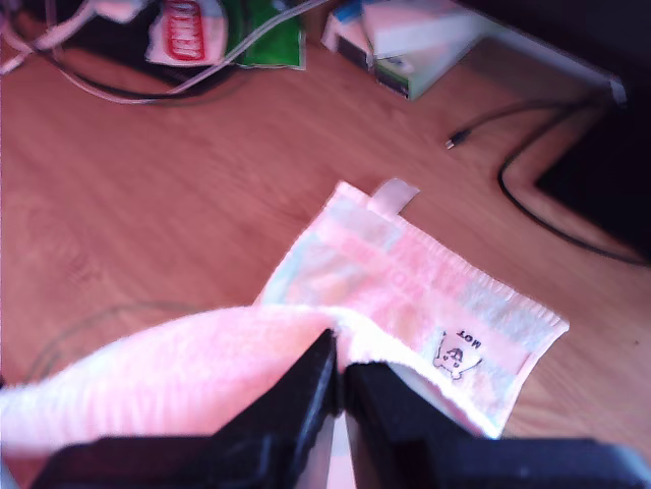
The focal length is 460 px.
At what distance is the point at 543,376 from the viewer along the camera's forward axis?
1.153ft

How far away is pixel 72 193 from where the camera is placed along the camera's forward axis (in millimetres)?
475

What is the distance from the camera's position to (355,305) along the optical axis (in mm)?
391

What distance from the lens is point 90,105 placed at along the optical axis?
542 millimetres

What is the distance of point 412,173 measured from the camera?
458 mm

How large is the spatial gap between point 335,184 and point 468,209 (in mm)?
130

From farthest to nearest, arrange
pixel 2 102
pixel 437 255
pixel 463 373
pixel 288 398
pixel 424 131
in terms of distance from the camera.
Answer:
pixel 2 102 > pixel 424 131 > pixel 437 255 > pixel 463 373 > pixel 288 398

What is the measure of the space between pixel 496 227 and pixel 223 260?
0.825 ft

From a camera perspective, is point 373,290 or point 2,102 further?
point 2,102

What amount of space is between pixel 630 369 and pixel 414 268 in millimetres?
178

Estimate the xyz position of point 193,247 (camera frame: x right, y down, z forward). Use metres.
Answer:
(-0.130, 0.000, 0.433)

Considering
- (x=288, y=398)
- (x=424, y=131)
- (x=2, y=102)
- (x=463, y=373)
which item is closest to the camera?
(x=288, y=398)

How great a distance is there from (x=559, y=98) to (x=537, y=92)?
24mm

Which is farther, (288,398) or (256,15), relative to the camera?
(256,15)

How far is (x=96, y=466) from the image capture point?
5.3 centimetres

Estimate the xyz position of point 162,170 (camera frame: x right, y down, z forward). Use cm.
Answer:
(-17.8, -8.0, 48.3)

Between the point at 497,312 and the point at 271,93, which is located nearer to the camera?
the point at 497,312

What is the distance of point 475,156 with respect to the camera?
0.462m

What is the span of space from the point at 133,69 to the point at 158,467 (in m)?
0.609

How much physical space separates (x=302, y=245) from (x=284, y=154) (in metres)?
0.114

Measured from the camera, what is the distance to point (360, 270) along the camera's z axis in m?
0.408

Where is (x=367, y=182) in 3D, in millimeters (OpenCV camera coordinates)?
(35, -64, 456)

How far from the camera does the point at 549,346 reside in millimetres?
362
